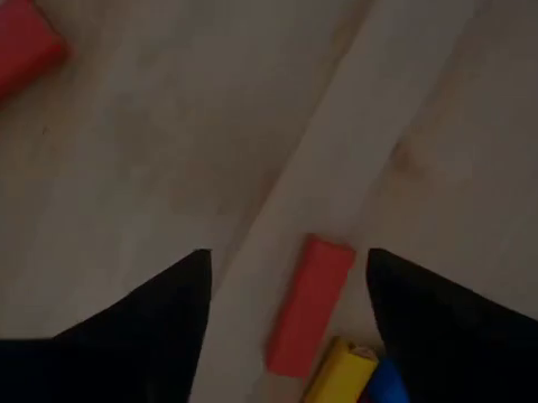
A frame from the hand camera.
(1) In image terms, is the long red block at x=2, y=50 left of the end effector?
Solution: Yep
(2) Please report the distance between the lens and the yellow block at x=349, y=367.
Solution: Roughly 19.7 cm
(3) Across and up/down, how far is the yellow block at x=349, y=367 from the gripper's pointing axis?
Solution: Right: 3.8 cm; down: 9.5 cm
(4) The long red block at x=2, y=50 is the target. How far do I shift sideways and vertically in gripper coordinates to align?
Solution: Left: 11.1 cm; up: 6.4 cm
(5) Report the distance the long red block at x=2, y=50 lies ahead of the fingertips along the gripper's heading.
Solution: Roughly 5.6 cm
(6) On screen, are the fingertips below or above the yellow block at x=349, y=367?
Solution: Above
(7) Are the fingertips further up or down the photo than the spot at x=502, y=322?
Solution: Up
